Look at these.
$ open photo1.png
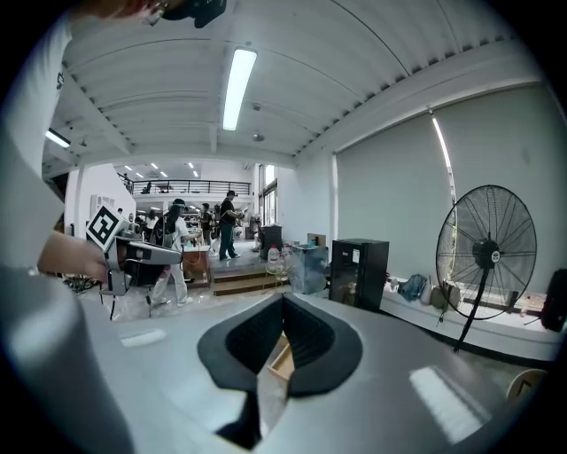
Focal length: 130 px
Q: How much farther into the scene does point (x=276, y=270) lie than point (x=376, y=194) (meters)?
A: roughly 0.92 m
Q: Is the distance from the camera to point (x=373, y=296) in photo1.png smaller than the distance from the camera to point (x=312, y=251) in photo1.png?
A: yes
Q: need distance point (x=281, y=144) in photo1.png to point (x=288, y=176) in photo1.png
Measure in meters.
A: roughly 1.15 m
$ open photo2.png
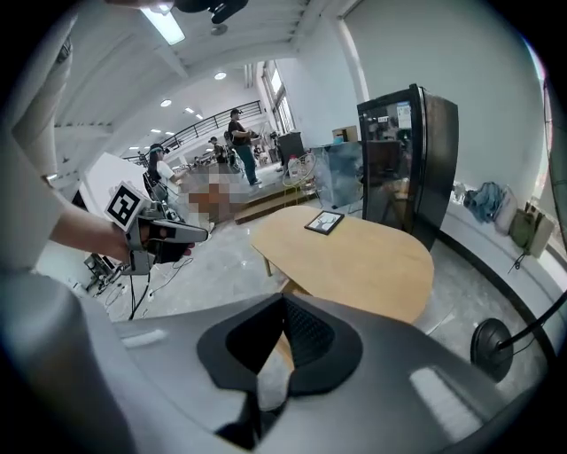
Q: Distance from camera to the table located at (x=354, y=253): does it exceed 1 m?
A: no
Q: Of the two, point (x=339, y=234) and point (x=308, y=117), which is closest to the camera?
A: point (x=339, y=234)
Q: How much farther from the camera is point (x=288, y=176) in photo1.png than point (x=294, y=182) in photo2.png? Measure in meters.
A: 1.47 m
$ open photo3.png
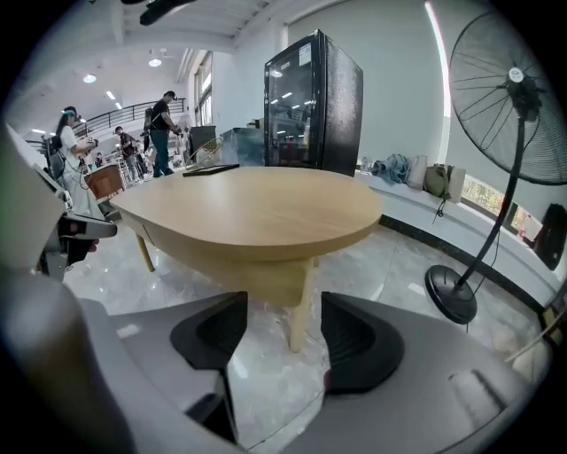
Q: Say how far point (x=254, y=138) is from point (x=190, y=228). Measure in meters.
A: roughly 1.65 m
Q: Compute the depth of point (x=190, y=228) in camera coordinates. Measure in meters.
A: roughly 0.12 m
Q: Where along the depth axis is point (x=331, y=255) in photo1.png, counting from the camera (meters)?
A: roughly 2.30 m
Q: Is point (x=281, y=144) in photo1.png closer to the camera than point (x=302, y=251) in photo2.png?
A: no
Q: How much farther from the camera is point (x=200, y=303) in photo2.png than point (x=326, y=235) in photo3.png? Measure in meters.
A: 0.89 m
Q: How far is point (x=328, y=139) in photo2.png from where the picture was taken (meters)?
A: roughly 2.04 m
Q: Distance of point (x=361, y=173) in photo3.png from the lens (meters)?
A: roughly 1.03 m
